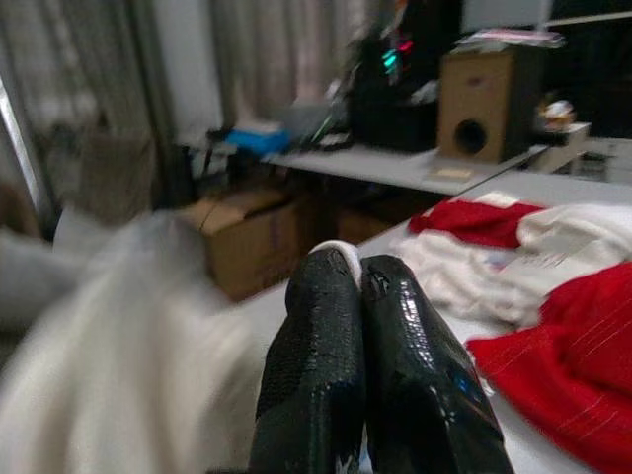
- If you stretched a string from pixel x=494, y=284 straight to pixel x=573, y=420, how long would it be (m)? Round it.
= 0.24
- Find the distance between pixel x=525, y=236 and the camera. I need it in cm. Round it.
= 68
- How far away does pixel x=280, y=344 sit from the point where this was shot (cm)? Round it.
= 7
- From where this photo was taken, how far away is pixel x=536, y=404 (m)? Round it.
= 0.38
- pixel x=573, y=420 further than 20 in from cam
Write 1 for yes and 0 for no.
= 0
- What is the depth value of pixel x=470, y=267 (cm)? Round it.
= 63
